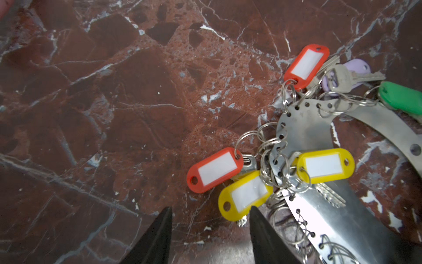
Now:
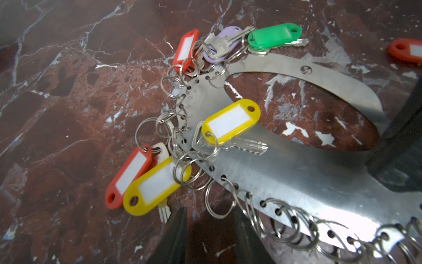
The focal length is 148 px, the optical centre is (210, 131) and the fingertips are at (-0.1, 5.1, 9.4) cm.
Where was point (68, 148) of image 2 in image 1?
[158, 107]
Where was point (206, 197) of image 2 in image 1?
[274, 214]
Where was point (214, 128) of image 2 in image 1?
[309, 165]
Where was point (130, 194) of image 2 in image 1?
[224, 198]
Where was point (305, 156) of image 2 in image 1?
[371, 227]
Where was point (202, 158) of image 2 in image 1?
[287, 186]
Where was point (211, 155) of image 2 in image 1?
[296, 188]
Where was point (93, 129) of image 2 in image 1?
[187, 100]
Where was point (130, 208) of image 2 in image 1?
[223, 212]
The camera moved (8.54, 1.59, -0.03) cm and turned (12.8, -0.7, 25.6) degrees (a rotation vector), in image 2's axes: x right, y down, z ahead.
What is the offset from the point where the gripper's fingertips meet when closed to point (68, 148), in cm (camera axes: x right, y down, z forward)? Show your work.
Match in image 1: (158, 107)
Lens distortion: small
Without the rotation = (158, 107) rotated by (-12.8, 0.7, -25.6) degrees = (162, 164)
Shift in x = 162 - 68 = 94 px
Pixels from centre = 162 - 210 = -48 px
Depth = (focal length × move right - pixels from centre × move ahead) / shift = (148 × 8.54 - (-48) × (-0.03)) / 94 = (1263.92 - 1.44) / 94 = 1262.48 / 94 = 13.4 cm
Right of the camera = (x - centre x) × depth / focal length = (68 - 210) × 13.4 / 148 = -12.9 cm
Down from the camera = (y - centre y) × depth / focal length = (148 - 131) × 13.4 / 148 = 1.5 cm
From the fingertips = (right, down, depth) - fingertips = (-12.9, 1.5, 13.4) - (-0.1, 5.1, 9.4) = (-12.8, -3.6, 4.0) cm
If I closed now, would that point be between the fingertips? no
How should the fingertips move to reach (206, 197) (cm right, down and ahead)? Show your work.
Match in image 1: (274, 214)
Lens distortion: small
Without the rotation = (274, 214) rotated by (-12.8, 0.7, -25.6) degrees = (327, 219)
Shift in x = 327 - 206 = 121 px
Pixels from centre = 327 - 210 = 117 px
Depth = (focal length × move right - pixels from centre × move ahead) / shift = (148 × 8.54 - 117 × (-0.03)) / 121 = (1263.92 - (-3.51)) / 121 = 1267.43 / 121 = 10.5 cm
Right of the camera ≈ -0.3 cm
Down from the camera ≈ 4.4 cm
From the fingertips = (right, down, depth) - fingertips = (-0.3, 4.4, 10.5) - (-0.1, 5.1, 9.4) = (-0.2, -0.7, 1.1) cm
If I closed now, would that point be between the fingertips? maybe
